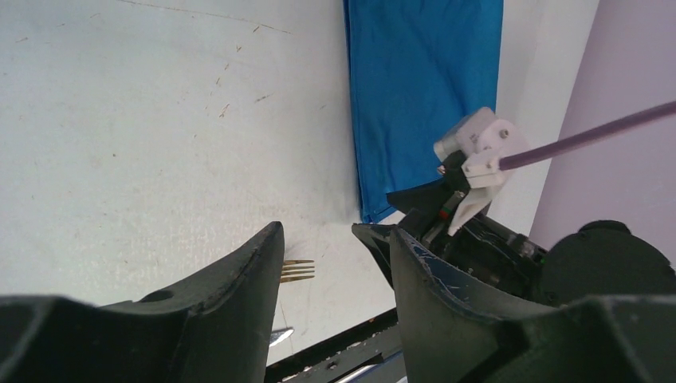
i need the depth for the surface at (340, 303)
a. 1330 mm b. 396 mm c. 726 mm d. 216 mm
Answer: b
What distance separates the surface at (19, 183) from the camera?
a. 180 mm b. 72 mm c. 114 mm
Answer: a
How far away from the viewer does the surface at (430, 285) sit?
a. 137 mm b. 83 mm
Answer: b
Is the distance from the camera to the surface at (286, 144) greater than the distance to the surface at (158, 270)?
a. Yes b. No
Answer: a
How far is the surface at (304, 41) from me, looking through this camera?
a. 268 mm b. 399 mm c. 596 mm d. 179 mm
Answer: a
How far apart, point to point, are the surface at (273, 104) and the surface at (286, 144)?
a. 55 mm b. 14 mm c. 22 mm d. 35 mm
Answer: d
How long would a straight line from the surface at (304, 41) to the surface at (340, 303) be?
a. 536 mm b. 1028 mm c. 146 mm d. 279 mm
Answer: d
